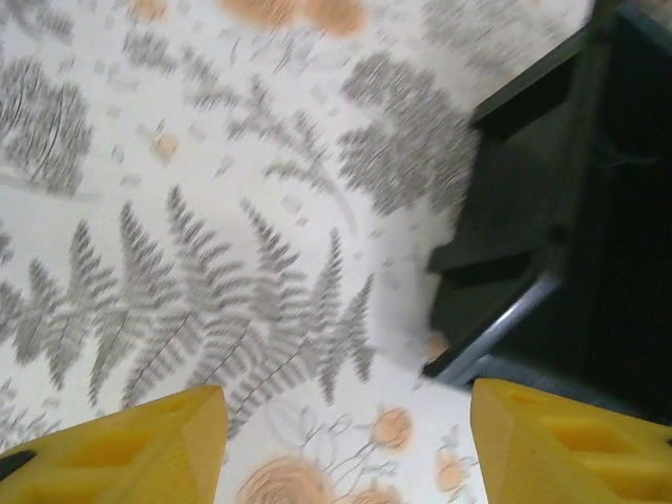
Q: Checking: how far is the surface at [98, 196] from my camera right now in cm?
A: about 16 cm
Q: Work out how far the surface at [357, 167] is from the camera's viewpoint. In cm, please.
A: about 20 cm
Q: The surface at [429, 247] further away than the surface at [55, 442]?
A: yes
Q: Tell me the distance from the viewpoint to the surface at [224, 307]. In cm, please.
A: about 17 cm
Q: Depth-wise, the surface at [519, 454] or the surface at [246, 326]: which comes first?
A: the surface at [519, 454]
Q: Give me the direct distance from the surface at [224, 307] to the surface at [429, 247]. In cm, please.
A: about 11 cm
